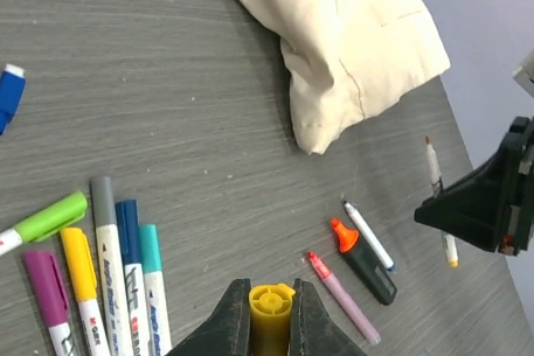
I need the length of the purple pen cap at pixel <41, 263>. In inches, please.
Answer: 1.6 inches
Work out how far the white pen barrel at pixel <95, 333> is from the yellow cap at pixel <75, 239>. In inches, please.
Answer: 2.1 inches
